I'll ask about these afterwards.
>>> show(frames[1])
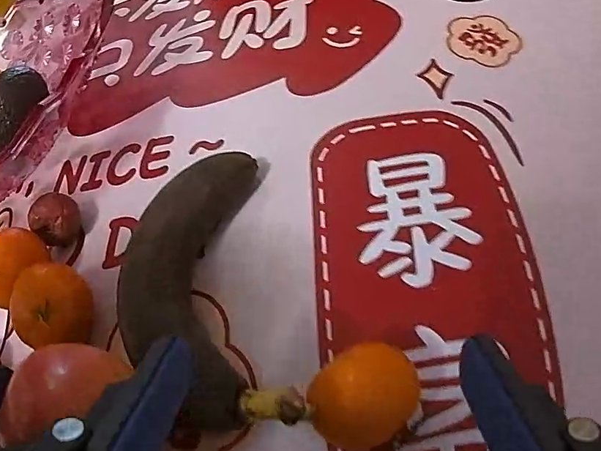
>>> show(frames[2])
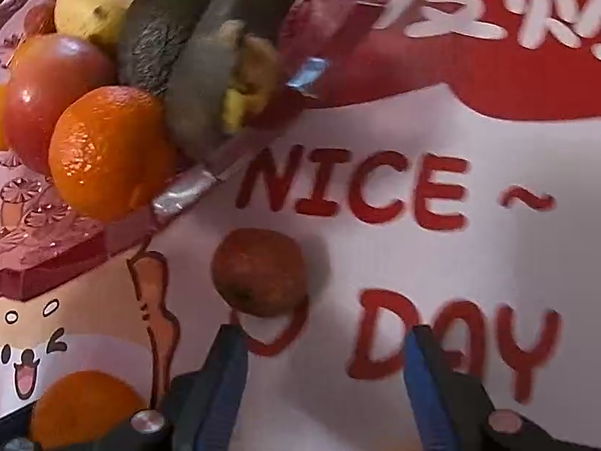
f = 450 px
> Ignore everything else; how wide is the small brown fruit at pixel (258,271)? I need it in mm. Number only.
32
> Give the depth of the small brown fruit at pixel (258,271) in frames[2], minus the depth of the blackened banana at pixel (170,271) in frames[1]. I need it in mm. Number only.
-43
